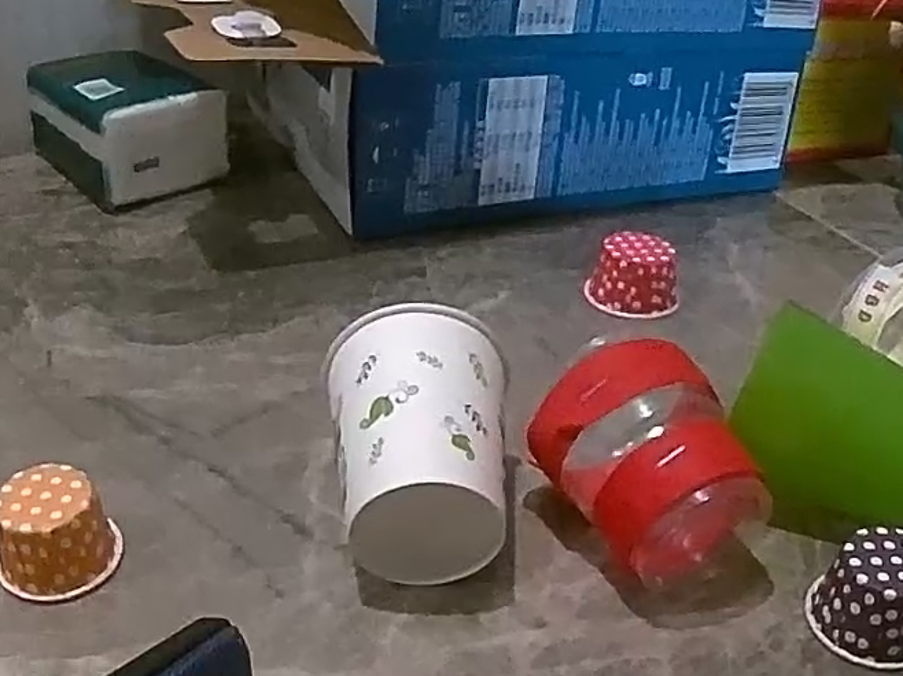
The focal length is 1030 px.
Input: In the robot's view, is the white paper cup at (x=417, y=442) wider than 1in?
Output: Yes.
Input: To reach the tissue pack at (x=125, y=128), does the white paper cup at (x=417, y=442) need to go left or right, judging by the image?
Output: Left.
Input: When the tissue pack at (x=125, y=128) is moved to the white paper cup at (x=417, y=442), is the motion up or down in the image?
Output: Down.
Input: The dark dotted cupcake liner at (x=878, y=594) doesn't move. Which way, right or left, does the tissue pack at (x=125, y=128) need to travel in the image to reach it?
Output: Right.
Input: To bring the tissue pack at (x=125, y=128) to the green cup at (x=848, y=417), is the motion to the right or to the left in the image?
Output: Right.
Input: From what you can see on screen, is the tissue pack at (x=125, y=128) up or down from the green cup at (x=848, y=417)?
Output: Up.
